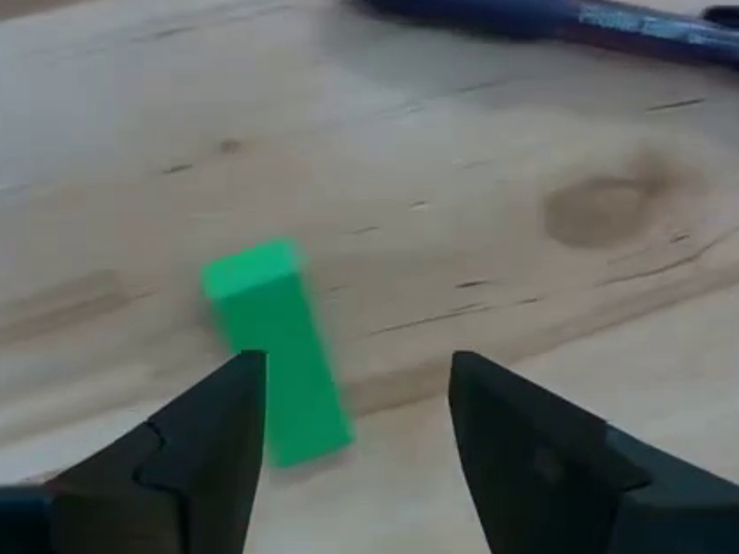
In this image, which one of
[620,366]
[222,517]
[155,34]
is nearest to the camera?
[222,517]

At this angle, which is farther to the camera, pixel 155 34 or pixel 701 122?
pixel 701 122

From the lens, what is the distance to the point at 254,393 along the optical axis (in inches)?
3.56

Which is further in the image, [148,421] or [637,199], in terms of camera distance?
[637,199]

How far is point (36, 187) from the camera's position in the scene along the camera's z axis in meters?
0.102

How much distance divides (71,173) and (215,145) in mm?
28

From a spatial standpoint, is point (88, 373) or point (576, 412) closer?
point (576, 412)

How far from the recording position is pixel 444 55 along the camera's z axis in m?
0.116

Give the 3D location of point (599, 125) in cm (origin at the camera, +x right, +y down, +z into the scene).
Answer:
(5.0, -3.3, 13.0)

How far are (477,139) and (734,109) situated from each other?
6.3cm

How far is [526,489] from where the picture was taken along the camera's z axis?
80mm

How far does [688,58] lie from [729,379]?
0.085m

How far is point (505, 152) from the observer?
0.412ft

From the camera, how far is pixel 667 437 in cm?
16.0

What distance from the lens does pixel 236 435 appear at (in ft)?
0.257

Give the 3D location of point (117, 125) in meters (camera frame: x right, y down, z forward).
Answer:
(-0.048, -0.028, 0.103)

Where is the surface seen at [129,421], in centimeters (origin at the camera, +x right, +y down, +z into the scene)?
(-5.2, 3.1, 11.9)

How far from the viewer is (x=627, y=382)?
15.2 centimetres

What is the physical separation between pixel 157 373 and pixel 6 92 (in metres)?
0.062

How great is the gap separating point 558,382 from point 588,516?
0.271 ft

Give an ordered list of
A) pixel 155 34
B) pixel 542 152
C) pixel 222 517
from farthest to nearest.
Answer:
1. pixel 542 152
2. pixel 155 34
3. pixel 222 517

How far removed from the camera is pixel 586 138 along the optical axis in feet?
0.426

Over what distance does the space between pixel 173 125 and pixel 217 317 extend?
0.130 ft
